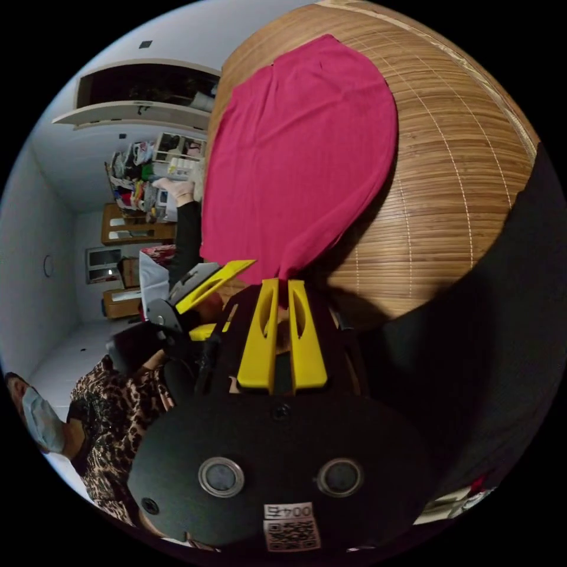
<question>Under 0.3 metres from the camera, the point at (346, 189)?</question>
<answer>yes</answer>
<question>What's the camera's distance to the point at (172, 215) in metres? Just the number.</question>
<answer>2.520</answer>
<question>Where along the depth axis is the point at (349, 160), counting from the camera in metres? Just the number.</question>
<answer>0.196</answer>
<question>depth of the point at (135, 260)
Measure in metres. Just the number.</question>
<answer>3.585</answer>
